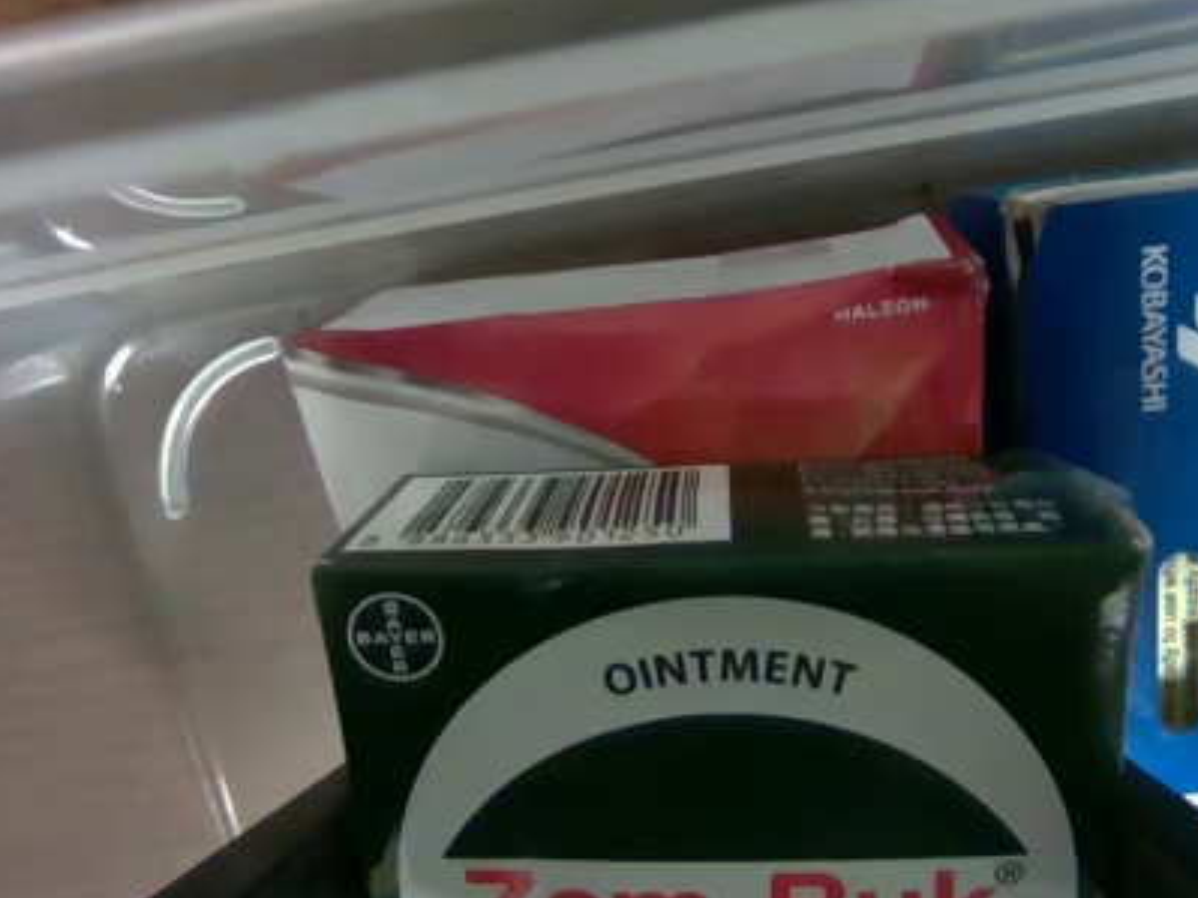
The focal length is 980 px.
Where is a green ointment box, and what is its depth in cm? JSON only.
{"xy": [728, 689], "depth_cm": 7.2}
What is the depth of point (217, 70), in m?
0.125
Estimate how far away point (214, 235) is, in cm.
13.1
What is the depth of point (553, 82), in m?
0.124
